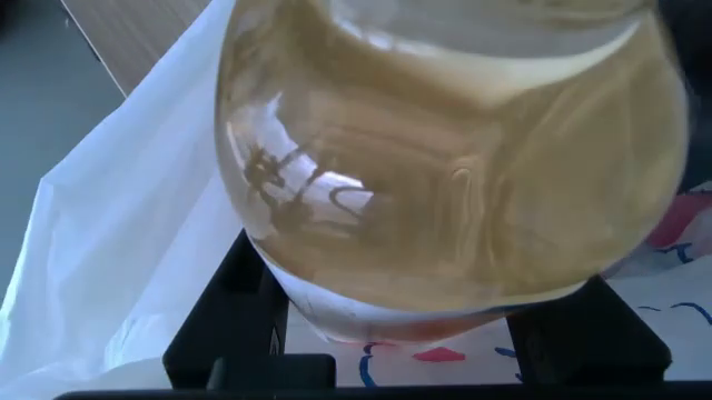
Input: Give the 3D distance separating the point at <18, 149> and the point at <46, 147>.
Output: I get 7.4 centimetres.
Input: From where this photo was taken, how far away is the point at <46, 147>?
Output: Its depth is about 101.2 centimetres.
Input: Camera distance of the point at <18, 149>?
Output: The camera is 100.7 centimetres from the point at <18, 149>.
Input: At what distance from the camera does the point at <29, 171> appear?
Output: Estimated at 97.8 centimetres.
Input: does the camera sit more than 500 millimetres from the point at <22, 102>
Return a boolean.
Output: True
